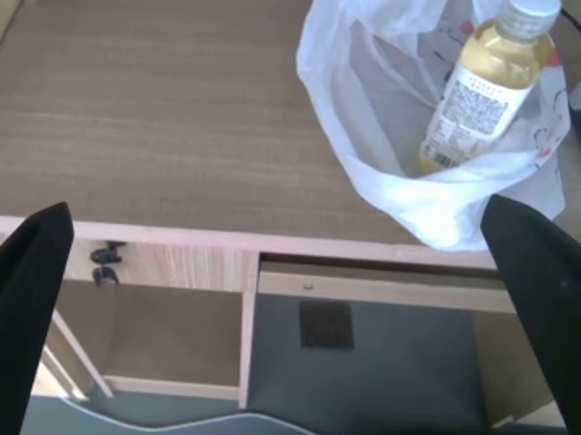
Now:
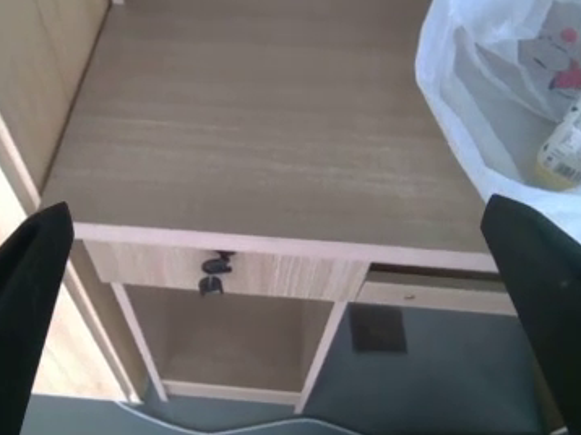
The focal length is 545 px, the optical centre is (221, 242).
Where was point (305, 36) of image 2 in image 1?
[211, 31]
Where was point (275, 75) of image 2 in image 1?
[175, 69]
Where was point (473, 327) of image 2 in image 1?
[420, 321]
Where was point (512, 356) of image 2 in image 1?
[457, 350]
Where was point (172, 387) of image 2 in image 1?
[117, 382]
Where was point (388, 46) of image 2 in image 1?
[292, 40]
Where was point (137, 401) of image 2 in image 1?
[81, 397]
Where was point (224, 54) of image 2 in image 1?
[128, 49]
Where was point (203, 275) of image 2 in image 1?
[94, 265]
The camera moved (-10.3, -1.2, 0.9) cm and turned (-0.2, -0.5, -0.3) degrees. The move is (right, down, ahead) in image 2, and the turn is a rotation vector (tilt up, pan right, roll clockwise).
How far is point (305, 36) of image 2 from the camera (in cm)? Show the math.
Same point in image 1: (211, 31)
Lens distortion: small
With the camera's turn undone = (211, 31) rotated by (0.2, 0.5, 0.3) degrees = (217, 29)
Disparity in x = 217 − 305 = -88 px
Pixels from centre = 217 − 221 = -4 px
Depth = (focal length × move right − pixels from centre × move ahead) ÷ disparity = (545 × (-10.3) − (-4) × 0.9) ÷ (-88) = (-5613.5 − (-3.6)) ÷ (-88) = -5609.9 ÷ (-88) = 63.7 cm
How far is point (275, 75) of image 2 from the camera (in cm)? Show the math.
Same point in image 1: (175, 69)
Lens distortion: small
With the camera's turn undone = (175, 69) rotated by (0.2, 0.5, 0.3) degrees = (181, 67)
Disparity in x = 181 − 275 = -94 px
Pixels from centre = 181 − 221 = -40 px
Depth = (focal length × move right − pixels from centre × move ahead) ÷ disparity = (545 × (-10.3) − (-40) × 0.9) ÷ (-94) = (-5613.5 − (-36)) ÷ (-94) = -5577.5 ÷ (-94) = 59.3 cm
